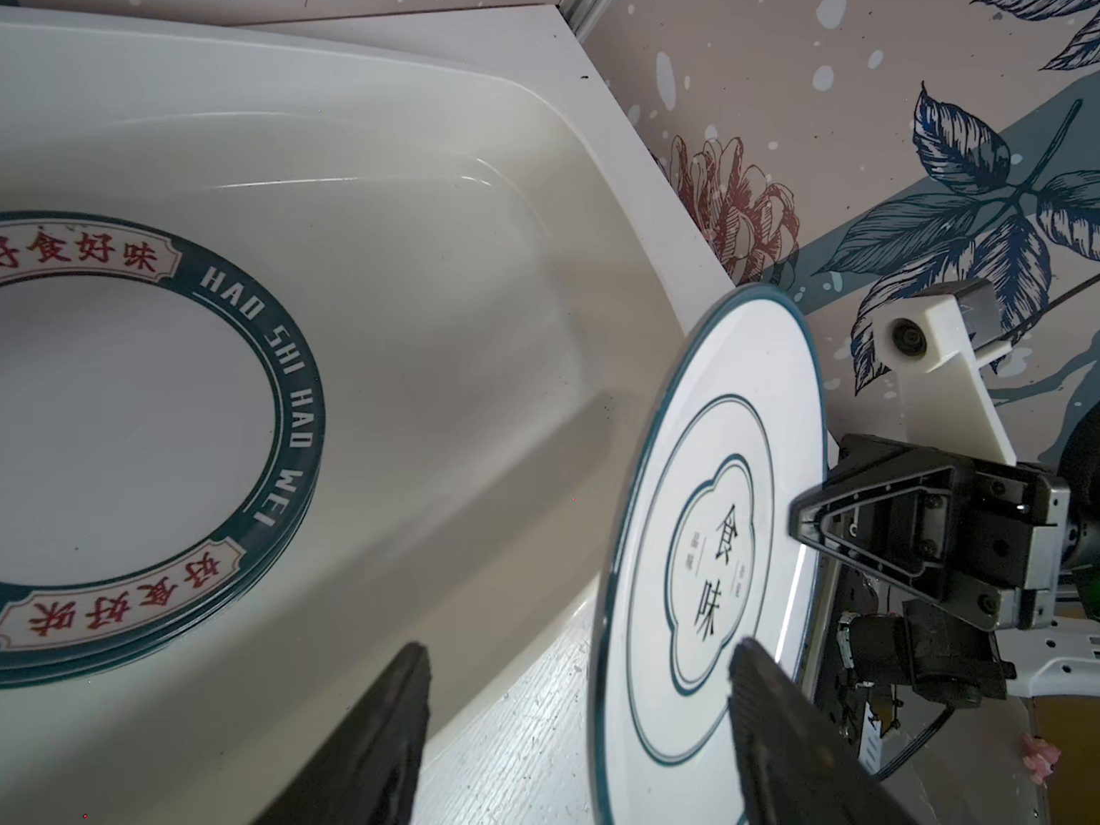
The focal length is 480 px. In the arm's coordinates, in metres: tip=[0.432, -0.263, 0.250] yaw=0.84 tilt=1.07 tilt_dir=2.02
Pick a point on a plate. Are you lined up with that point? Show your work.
Plate: pixel (112, 400)
Spot straight below the gripper: (326, 661)
Gap right in the image ≈ -0.119 m
Gap up in the image ≈ 0.099 m
Image right, in the arm's axes = (cos(yaw), sin(yaw)) = (cos(0.84), sin(0.84)) = (0.667, 0.745)
Image up, in the arm's axes = (-sin(yaw), cos(yaw)) = (-0.745, 0.667)
Move = gap right × image right + gap up × image up = -0.119 × (0.667, 0.745) + 0.099 × (-0.745, 0.667) = (-0.153, -0.023) m
Target = tip + move = (0.432, -0.263) + (-0.153, -0.023) = (0.279, -0.286) m
Distance to move = √((-0.153)² + (-0.023)²) = 0.155 m
Lined up (within 0.02 m)? 0.155 ≥ 0.02, so no
